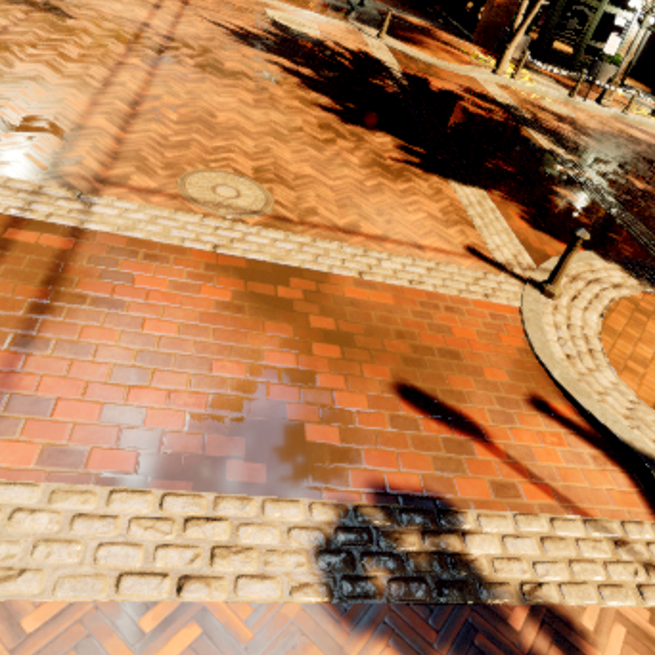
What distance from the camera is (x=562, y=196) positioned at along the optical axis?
9.85 m

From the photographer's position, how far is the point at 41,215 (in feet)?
17.7

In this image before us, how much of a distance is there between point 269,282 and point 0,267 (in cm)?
207

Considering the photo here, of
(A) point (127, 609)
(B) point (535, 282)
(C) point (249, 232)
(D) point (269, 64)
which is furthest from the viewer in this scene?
(D) point (269, 64)

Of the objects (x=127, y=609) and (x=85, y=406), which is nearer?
(x=127, y=609)

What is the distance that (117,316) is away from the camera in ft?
15.5

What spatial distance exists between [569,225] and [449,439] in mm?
5550

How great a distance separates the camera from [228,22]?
12440mm

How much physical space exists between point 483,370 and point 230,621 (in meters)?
3.01

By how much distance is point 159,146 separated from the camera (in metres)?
7.05

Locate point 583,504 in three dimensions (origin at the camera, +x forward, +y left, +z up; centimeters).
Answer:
(459, -187, -125)

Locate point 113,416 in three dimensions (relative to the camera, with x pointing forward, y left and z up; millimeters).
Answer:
(4055, 1299, -509)

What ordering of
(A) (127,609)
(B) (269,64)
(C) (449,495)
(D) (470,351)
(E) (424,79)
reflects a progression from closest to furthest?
1. (A) (127,609)
2. (C) (449,495)
3. (D) (470,351)
4. (B) (269,64)
5. (E) (424,79)

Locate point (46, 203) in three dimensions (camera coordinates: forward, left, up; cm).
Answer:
(555, 247, 113)

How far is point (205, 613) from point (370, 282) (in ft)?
11.3

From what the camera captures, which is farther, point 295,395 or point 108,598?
point 295,395

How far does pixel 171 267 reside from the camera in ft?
17.6

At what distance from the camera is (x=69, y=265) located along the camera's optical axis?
5012 mm

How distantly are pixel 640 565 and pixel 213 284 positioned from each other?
12.5 ft

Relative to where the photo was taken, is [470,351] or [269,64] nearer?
[470,351]

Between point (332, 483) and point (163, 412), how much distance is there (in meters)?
1.17

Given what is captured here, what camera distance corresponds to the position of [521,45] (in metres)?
18.7

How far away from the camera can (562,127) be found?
45.8ft
